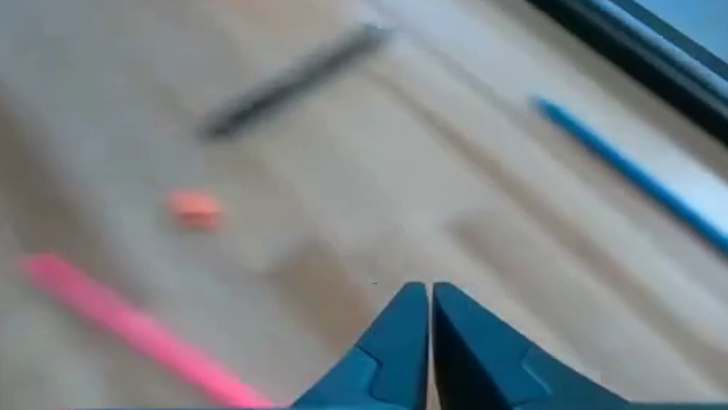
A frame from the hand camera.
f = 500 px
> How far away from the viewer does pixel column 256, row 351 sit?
9 inches.
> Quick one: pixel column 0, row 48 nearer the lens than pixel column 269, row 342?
No.
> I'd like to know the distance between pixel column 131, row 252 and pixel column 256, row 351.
3 inches.
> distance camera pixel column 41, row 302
10 inches.
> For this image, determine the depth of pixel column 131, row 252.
10 inches.
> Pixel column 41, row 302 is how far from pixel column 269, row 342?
4 inches.
